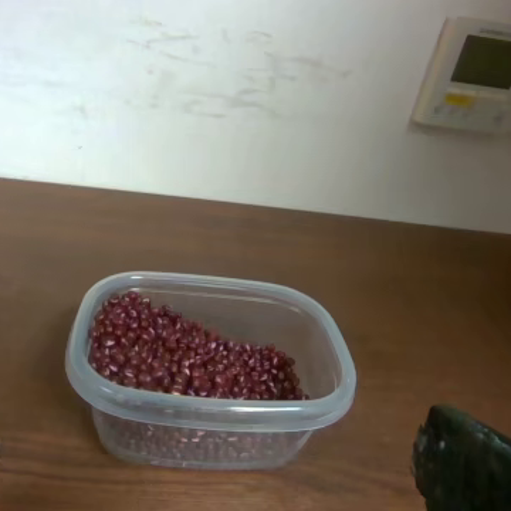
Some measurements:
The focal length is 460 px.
(1) Estimate the left/right move needed to align the gripper with the beans seen at (186, 352). Give it in mm.
Solution: 11 mm left
(2) What's the remaining forward stroke to the beans seen at (186, 352) in mm?
Solution: 153 mm
